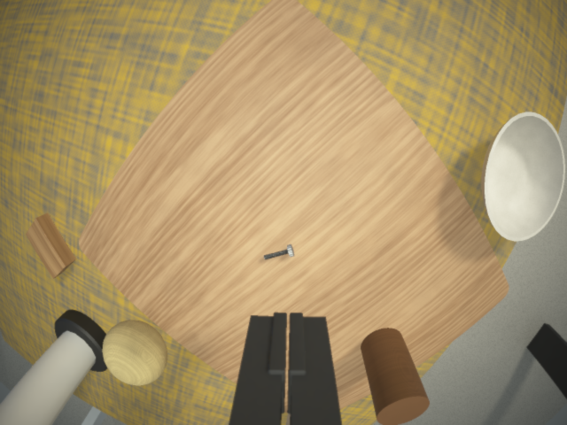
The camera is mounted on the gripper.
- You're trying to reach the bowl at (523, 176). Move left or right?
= right
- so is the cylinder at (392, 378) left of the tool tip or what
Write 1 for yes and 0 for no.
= 0
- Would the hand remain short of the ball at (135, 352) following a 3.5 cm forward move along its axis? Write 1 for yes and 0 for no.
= 1
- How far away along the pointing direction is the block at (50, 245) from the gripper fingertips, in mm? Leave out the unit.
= 99
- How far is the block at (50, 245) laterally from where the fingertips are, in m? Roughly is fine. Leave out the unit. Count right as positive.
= -0.24
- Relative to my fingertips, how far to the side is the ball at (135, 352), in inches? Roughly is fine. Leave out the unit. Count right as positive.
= -5
